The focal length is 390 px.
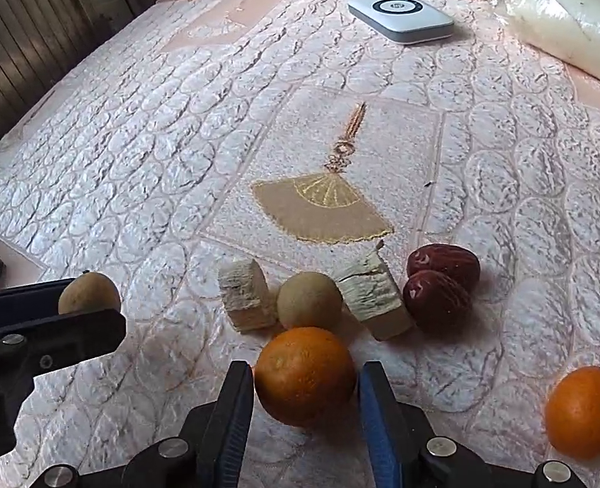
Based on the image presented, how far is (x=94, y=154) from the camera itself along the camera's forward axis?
0.264 m

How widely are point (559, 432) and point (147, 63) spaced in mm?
429

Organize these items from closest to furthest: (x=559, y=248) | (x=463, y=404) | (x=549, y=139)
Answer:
(x=463, y=404) → (x=559, y=248) → (x=549, y=139)

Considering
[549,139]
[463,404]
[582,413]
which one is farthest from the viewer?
[549,139]

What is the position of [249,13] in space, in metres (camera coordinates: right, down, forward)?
(-0.053, -0.250, 0.365)

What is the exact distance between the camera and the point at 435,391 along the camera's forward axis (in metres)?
0.127

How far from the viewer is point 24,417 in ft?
0.488

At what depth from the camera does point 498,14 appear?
24.4 cm

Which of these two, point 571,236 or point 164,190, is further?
point 164,190

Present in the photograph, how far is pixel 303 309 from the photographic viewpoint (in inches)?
5.39

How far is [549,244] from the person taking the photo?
0.150 metres

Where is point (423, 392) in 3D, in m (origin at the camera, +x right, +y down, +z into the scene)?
(0.045, 0.053, 0.128)

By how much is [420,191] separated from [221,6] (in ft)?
1.237

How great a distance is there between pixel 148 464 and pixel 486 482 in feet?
0.227

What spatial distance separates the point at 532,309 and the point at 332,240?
9.3cm

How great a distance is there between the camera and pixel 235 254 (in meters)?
0.181

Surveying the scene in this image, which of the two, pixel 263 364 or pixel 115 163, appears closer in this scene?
pixel 263 364

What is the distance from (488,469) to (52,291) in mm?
164

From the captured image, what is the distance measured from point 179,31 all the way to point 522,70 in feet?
1.155

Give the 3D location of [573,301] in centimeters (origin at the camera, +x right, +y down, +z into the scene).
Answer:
(11.5, 2.2, 13.3)

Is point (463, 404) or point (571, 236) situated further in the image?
point (571, 236)

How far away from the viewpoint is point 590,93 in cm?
20.3

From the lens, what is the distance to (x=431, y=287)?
0.127 metres
